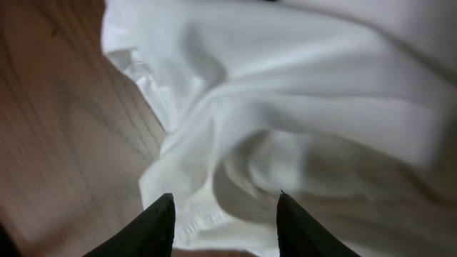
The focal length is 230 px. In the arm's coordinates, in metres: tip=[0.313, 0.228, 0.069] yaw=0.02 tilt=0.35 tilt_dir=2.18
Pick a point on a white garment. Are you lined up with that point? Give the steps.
White garment: pixel (297, 90)
Going straight down, the gripper lands at: (247, 163)
Error right in the picture ≈ 0.032 m
Error up in the picture ≈ 0.051 m
Picture right, in the arm's axes = (cos(yaw), sin(yaw)) = (cos(0.02), sin(0.02)) = (1.000, 0.020)
Picture up, in the arm's axes = (-sin(yaw), cos(yaw)) = (-0.020, 1.000)
Move = error right · picture right + error up · picture up = 0.032 · (1.000, 0.020) + 0.051 · (-0.020, 1.000) = (0.031, 0.052) m
Goal = tip + move = (0.313, 0.228) + (0.031, 0.052) = (0.344, 0.280) m
Distance to move = √(0.031² + 0.052²) = 0.061 m
Lined up (within 0.02 m)? 0.061 ≥ 0.02, so no
